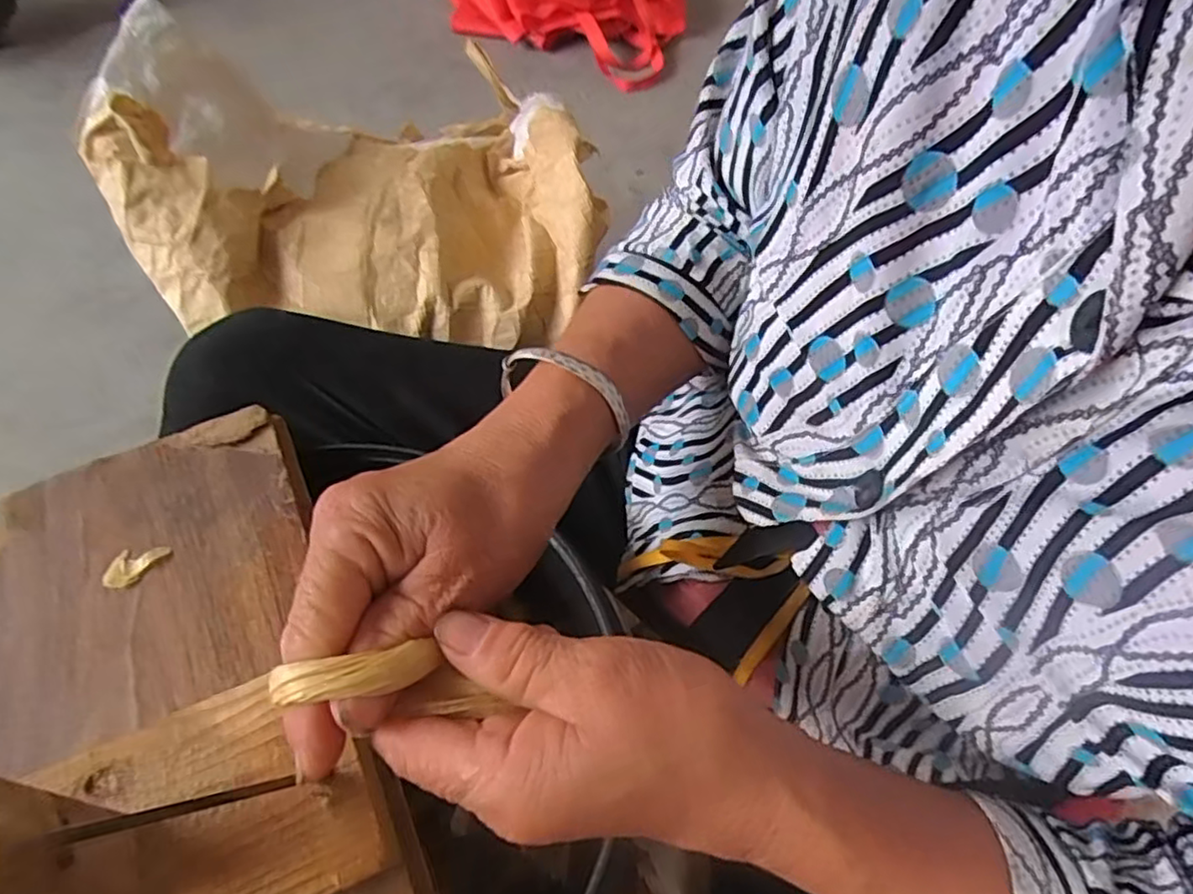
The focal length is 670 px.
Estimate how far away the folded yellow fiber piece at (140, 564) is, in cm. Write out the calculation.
Edge pixels: (109, 589), (165, 546)
True span: about 3.5 cm
Span in the image = sqrt((165 - 109)^2 + (589 - 546)^2) = 71 px
Distance from the camera = focal length * true span / span in the image = 670 * 3.5 / 71 = 33.0 cm
